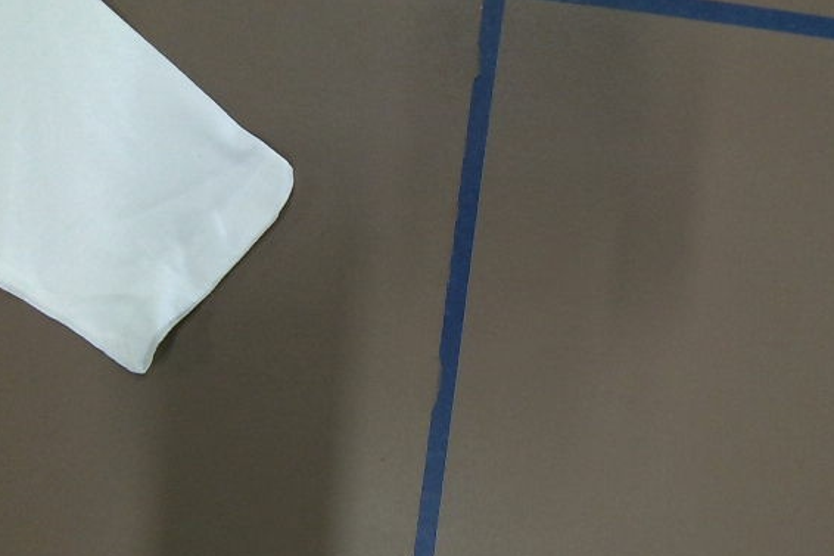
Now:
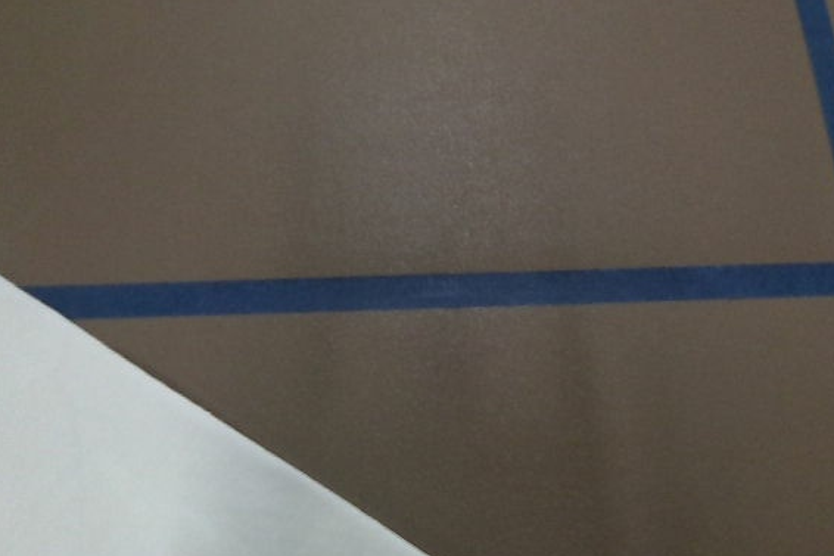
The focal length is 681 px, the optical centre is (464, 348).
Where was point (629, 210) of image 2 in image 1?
out of view
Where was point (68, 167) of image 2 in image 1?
out of view
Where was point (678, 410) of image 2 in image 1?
[361, 41]
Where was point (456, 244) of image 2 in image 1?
out of view
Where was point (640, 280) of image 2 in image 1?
out of view
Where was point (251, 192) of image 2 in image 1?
out of view
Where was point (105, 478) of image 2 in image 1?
[51, 28]
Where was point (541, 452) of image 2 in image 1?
[283, 51]
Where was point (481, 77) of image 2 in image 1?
out of view
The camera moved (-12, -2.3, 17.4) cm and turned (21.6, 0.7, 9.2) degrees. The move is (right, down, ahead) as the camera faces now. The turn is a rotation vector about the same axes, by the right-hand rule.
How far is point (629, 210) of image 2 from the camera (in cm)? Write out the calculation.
Match in image 1: out of view, so can't triangulate
Depth ≈ 19.3 cm
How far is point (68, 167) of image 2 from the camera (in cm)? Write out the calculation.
Match in image 1: out of view, so can't triangulate
Depth ≈ 19.7 cm
